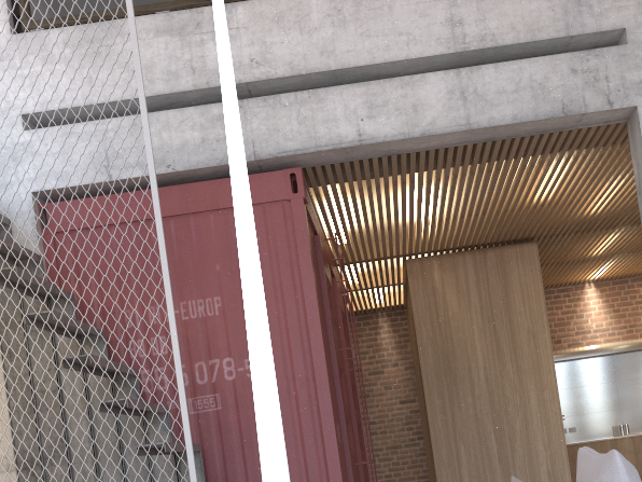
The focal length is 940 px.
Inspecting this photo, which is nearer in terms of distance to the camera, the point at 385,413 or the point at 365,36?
the point at 365,36

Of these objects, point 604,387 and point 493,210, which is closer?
point 493,210

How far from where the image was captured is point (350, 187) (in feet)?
25.9

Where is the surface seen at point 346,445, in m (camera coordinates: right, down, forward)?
(0.20, 1.66, 7.60)

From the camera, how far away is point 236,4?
7.23 metres

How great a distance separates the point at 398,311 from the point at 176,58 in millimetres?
8044

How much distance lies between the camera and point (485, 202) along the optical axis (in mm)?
8971

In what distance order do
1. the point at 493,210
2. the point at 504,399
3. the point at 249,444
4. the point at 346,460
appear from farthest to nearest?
the point at 504,399, the point at 493,210, the point at 346,460, the point at 249,444

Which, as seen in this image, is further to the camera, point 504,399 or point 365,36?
point 504,399

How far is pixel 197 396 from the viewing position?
6.76m

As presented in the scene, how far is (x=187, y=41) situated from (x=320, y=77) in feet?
3.15

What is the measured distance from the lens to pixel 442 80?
22.9 ft

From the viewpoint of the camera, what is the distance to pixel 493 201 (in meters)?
8.90

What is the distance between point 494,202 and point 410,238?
1284 mm

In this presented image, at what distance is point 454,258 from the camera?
1065 cm

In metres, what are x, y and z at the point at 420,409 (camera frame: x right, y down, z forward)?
(1.48, 2.49, 13.98)

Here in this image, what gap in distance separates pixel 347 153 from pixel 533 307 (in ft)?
13.8

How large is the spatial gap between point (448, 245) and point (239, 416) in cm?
446

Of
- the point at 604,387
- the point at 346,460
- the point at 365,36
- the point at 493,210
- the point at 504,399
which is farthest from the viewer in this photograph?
the point at 604,387

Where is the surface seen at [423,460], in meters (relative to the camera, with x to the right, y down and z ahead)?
(1.55, 3.30, 14.03)

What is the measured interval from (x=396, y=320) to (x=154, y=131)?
8.05m

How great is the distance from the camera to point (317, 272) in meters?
7.67

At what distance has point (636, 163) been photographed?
6962 millimetres
